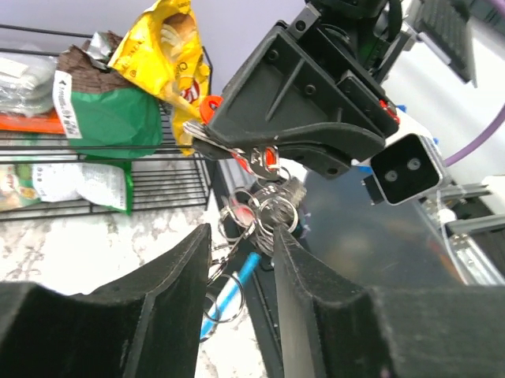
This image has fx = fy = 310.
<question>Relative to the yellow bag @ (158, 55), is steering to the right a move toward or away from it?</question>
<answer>away from</answer>
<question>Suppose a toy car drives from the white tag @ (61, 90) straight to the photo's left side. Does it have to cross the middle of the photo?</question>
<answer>no</answer>
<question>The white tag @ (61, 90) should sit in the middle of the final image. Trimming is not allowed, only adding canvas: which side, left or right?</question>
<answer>left</answer>
